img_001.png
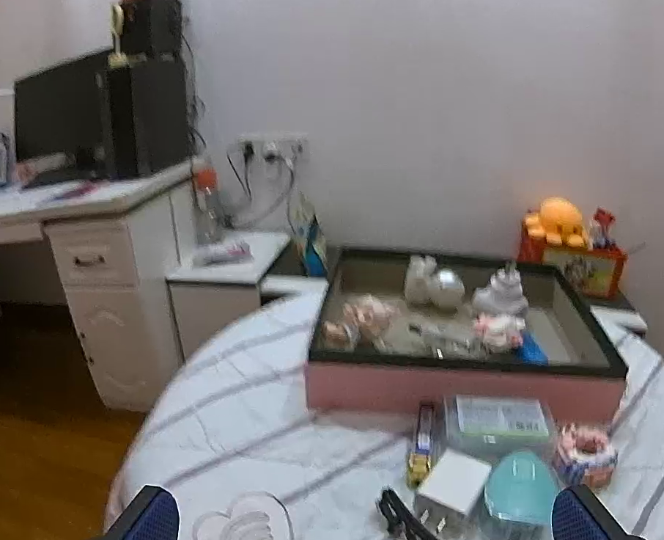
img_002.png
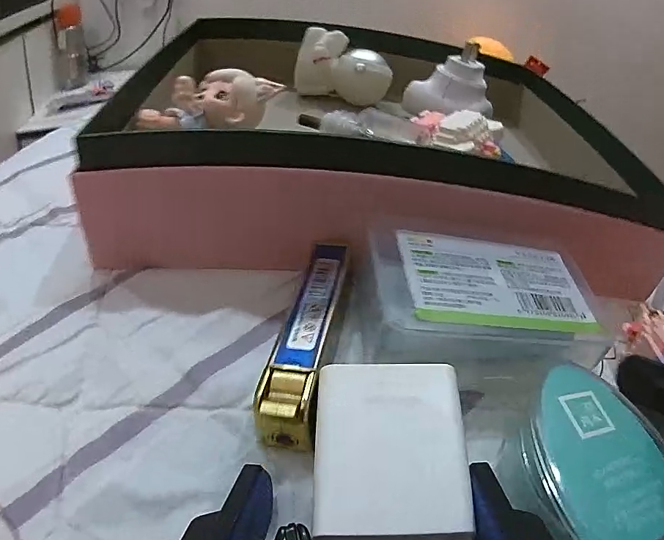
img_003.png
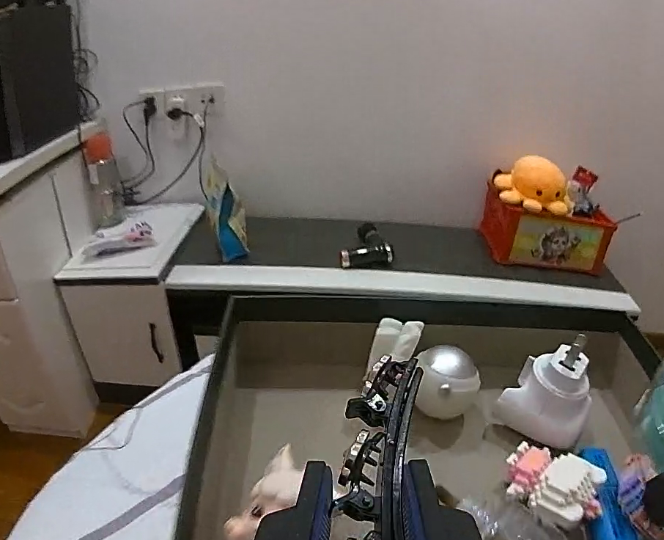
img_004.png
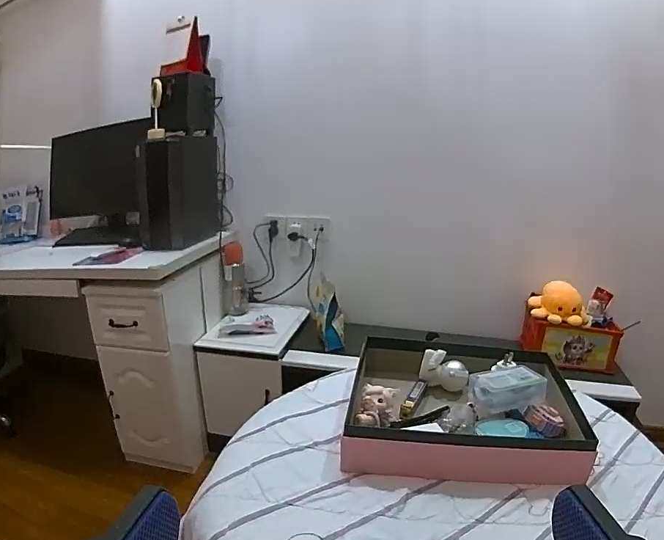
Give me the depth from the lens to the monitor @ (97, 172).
61.9 in.

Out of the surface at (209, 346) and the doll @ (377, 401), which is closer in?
The doll @ (377, 401).

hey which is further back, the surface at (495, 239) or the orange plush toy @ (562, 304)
The surface at (495, 239).

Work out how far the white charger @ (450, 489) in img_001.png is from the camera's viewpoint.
10.3 in.

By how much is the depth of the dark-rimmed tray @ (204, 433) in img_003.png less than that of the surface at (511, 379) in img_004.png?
12.3 in.

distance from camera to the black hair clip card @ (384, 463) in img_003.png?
4.4 in.

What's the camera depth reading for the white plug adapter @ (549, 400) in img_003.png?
8.8 in.

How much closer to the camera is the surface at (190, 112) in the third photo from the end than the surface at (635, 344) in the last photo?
49.7 in.

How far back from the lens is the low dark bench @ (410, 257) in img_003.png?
43.1 in.

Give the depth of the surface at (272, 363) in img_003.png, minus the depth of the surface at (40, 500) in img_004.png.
-34.9 in.

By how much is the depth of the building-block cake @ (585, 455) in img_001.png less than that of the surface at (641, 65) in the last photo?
38.0 in.

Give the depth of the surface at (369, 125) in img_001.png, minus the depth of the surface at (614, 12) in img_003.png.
19.5 in.

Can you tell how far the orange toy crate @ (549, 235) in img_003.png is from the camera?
41.5 in.

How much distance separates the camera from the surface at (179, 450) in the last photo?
53.8 in.

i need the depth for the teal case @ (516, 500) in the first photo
9.4 in.

